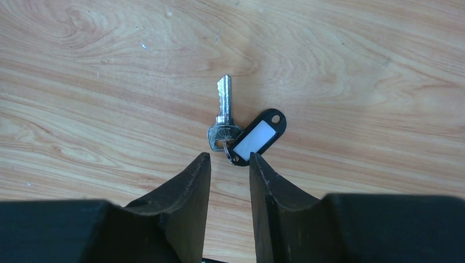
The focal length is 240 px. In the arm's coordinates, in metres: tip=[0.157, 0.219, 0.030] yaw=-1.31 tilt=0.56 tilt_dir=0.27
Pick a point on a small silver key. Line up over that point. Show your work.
Small silver key: pixel (225, 131)
Going straight down, the gripper lands at: (222, 148)
Offset right in the picture ≈ 0.002 m
Offset up in the picture ≈ 0.013 m
Picture right, in the arm's axes = (cos(yaw), sin(yaw)) = (cos(-1.31), sin(-1.31)) = (0.258, -0.966)
Picture up, in the arm's axes = (-sin(yaw), cos(yaw)) = (0.966, 0.258)
Move = offset right · picture right + offset up · picture up = 0.002 · (0.258, -0.966) + 0.013 · (0.966, 0.258) = (0.013, 0.001) m
New position = tip + move = (0.157, 0.219) + (0.013, 0.001) = (0.170, 0.220) m
Distance to move = √(0.013² + 0.001²) = 0.013 m
Lined up before moving (within 0.02 m)? 0.013 < 0.02, so yes
